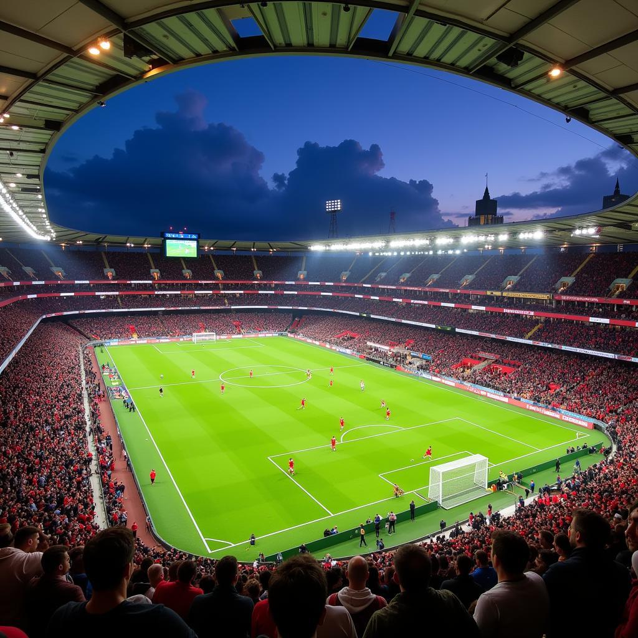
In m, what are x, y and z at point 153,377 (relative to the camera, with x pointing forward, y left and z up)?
(45.53, 16.75, -5.90)

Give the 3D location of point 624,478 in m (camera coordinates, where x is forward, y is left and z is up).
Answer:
(18.23, -12.39, -6.48)

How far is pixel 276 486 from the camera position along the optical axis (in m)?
24.0

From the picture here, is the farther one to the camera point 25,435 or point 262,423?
point 262,423

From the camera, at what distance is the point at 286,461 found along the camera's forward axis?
88.7ft

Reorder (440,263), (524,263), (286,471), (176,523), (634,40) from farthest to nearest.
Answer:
(440,263) → (524,263) → (286,471) → (176,523) → (634,40)

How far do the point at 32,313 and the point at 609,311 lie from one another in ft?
197

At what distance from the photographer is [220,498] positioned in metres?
22.7

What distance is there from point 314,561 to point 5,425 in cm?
2604

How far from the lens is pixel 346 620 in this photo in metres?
3.39

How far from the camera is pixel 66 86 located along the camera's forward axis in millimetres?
10719

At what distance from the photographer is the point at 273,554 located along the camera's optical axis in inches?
720

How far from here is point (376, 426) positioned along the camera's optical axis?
32.8 metres

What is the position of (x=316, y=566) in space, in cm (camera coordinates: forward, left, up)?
(269, 2, -148)

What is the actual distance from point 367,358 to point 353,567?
168ft

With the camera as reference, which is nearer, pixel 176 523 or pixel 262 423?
pixel 176 523

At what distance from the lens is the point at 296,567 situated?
2.62m

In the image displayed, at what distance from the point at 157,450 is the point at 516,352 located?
117 ft

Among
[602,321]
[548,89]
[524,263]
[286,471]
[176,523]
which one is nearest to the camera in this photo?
[548,89]

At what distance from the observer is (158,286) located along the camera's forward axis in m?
74.7

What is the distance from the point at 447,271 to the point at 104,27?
57482 mm

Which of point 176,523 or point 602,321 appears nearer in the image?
point 176,523

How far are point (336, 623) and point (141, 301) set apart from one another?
7472 centimetres
